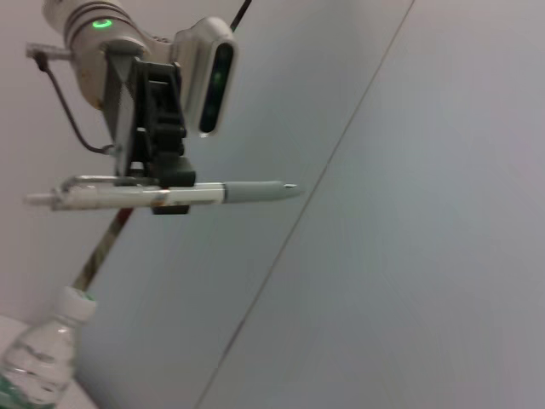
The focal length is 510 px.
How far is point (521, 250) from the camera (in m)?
0.494
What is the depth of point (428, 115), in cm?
62.5
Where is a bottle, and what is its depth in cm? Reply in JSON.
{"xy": [37, 365], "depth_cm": 41.3}
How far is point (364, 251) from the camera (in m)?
0.602
